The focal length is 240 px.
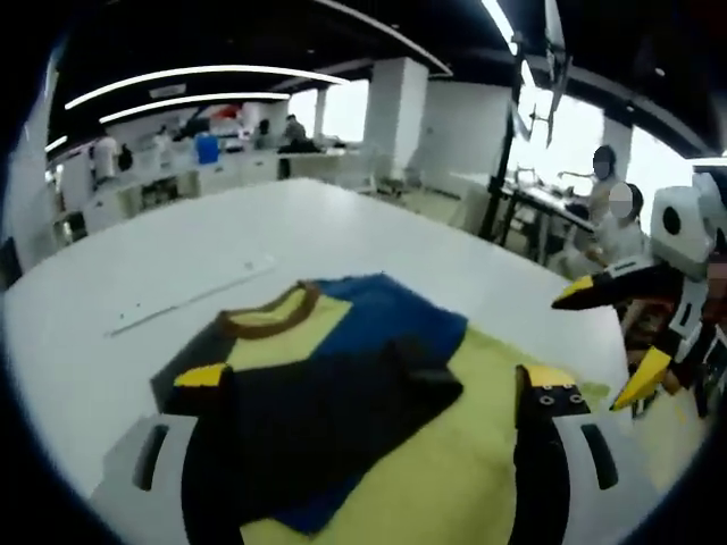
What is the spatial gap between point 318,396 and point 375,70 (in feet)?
16.300

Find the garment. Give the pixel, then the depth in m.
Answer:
(324,380), 0.192 m

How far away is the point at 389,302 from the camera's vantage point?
0.980 feet

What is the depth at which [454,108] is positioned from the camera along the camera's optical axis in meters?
3.794

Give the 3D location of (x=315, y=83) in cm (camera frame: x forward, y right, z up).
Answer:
(470.5, -146.6, 468.3)

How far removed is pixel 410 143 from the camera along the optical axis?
3967 mm

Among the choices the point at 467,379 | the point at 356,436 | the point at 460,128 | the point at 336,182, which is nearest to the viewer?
the point at 356,436

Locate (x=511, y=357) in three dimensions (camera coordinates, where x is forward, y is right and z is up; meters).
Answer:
(0.233, 0.161, -0.104)

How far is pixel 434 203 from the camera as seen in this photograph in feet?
12.517

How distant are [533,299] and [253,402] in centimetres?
42.3

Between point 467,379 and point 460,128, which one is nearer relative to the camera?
point 467,379

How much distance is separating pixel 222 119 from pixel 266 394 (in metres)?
6.472

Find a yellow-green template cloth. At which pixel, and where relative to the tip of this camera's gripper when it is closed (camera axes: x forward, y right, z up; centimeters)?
(483,454), offset (1.3, 9.3, -10.2)

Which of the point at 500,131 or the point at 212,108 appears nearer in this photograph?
the point at 500,131

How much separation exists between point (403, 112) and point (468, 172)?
1.645 meters

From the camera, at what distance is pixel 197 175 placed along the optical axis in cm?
154.3

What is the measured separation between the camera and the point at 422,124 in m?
4.329

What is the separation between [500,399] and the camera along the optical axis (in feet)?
0.612

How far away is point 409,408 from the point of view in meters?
0.177
